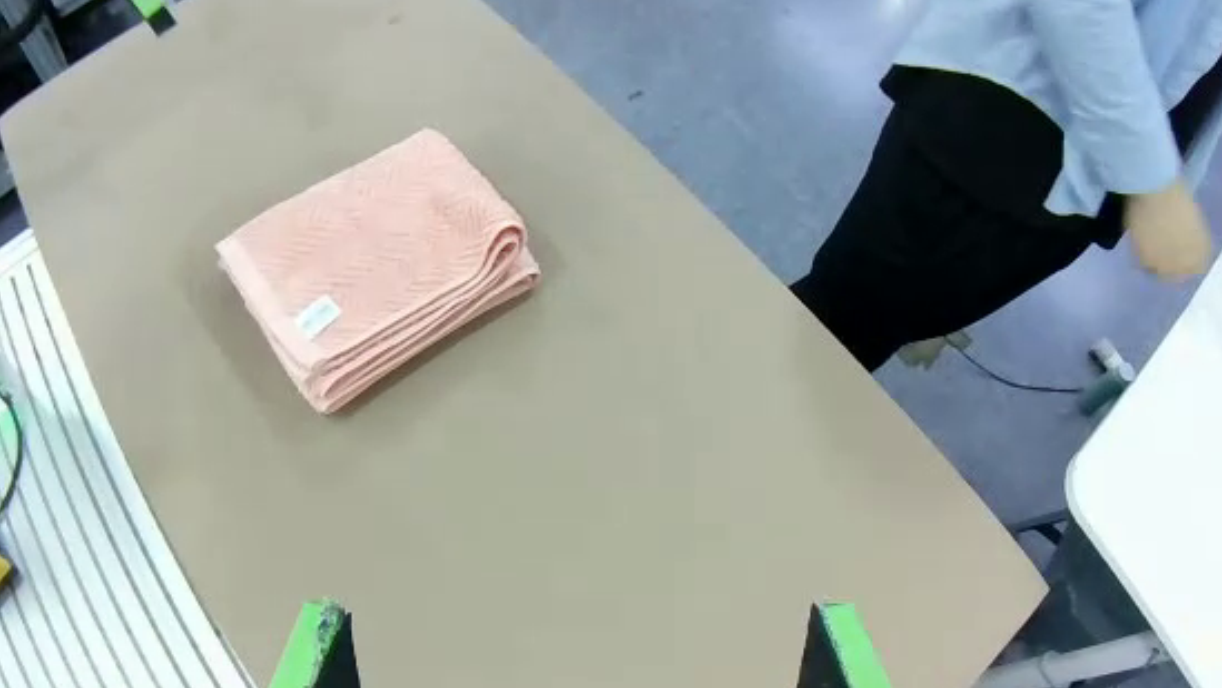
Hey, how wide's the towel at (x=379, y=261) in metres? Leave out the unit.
0.240
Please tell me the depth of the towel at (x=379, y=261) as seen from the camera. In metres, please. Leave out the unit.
0.691
